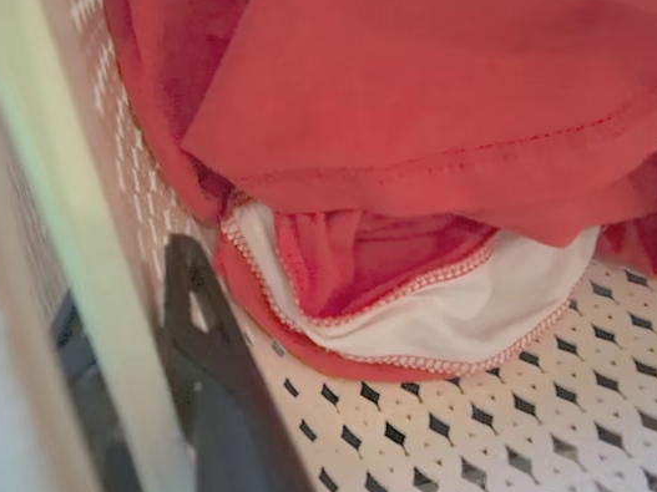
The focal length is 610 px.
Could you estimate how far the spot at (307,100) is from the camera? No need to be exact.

Approximately 13 cm.

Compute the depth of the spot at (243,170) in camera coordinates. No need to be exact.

That's 14 cm.

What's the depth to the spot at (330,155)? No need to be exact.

14 cm, roughly.

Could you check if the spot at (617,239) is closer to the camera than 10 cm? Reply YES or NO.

NO

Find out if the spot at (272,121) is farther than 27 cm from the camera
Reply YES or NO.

NO

